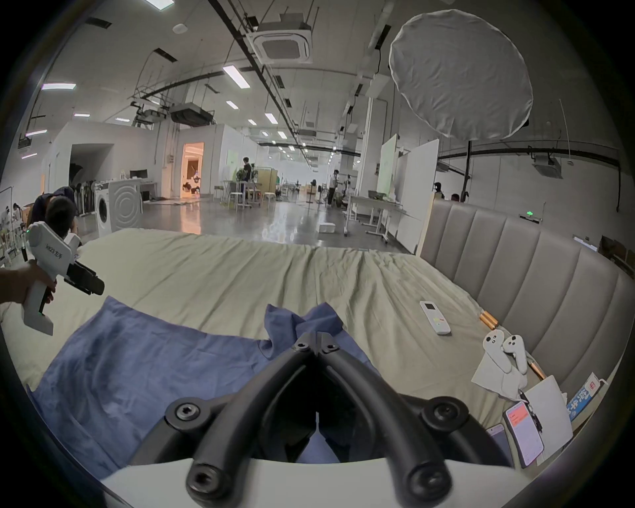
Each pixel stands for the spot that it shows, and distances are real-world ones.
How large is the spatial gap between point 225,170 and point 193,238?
6818 mm

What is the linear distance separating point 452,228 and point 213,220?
3982mm

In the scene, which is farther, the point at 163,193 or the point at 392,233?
the point at 163,193

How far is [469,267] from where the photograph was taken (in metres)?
0.593

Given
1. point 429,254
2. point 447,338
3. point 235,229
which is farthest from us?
point 235,229

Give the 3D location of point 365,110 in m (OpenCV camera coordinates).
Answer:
(1.763, -5.243, 5.428)

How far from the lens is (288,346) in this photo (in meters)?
0.320

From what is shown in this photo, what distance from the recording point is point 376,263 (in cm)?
80.2

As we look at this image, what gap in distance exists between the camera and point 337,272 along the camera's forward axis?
678mm

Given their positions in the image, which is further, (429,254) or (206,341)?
(429,254)

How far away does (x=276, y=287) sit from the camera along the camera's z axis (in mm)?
528

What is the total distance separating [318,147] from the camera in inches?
259.57

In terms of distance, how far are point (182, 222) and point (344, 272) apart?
3.794m

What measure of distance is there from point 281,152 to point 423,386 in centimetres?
780.8

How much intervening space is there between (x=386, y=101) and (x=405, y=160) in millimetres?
3533

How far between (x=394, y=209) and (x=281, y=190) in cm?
467.2

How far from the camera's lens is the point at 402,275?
2.362 feet

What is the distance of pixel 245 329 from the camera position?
34.9cm

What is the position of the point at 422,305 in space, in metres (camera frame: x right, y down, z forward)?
(0.320, 0.158, 0.504)

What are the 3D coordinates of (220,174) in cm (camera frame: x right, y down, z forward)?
(-361.0, -298.0, 598.7)

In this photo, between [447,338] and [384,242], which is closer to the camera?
[447,338]

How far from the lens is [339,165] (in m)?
6.666

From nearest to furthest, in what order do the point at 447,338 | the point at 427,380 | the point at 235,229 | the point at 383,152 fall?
the point at 427,380
the point at 447,338
the point at 235,229
the point at 383,152
